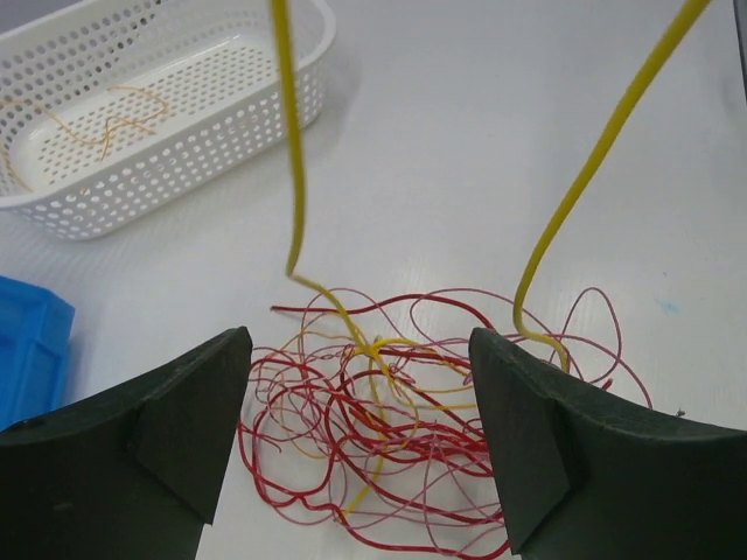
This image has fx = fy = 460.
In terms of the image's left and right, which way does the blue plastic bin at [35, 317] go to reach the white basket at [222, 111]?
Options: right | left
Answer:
right
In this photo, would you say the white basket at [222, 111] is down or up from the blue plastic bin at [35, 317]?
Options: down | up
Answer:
up
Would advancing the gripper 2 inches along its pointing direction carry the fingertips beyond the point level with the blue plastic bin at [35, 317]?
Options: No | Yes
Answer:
No
